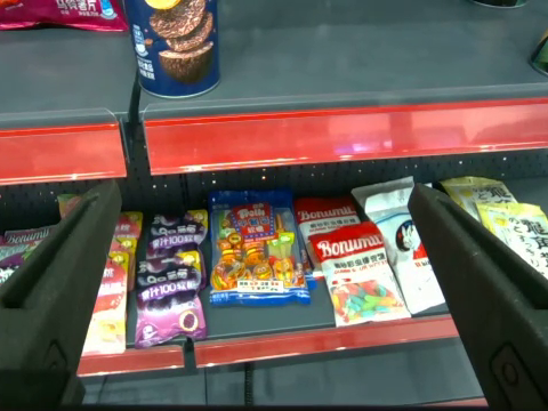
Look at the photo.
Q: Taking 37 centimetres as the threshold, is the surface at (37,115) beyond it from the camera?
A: no
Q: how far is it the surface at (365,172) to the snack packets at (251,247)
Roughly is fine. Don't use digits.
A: thirty centimetres
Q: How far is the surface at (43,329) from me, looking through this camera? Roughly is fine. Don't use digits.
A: seven centimetres
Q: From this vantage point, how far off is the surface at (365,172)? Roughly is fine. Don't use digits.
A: seventy-nine centimetres
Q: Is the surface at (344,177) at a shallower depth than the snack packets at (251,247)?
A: no
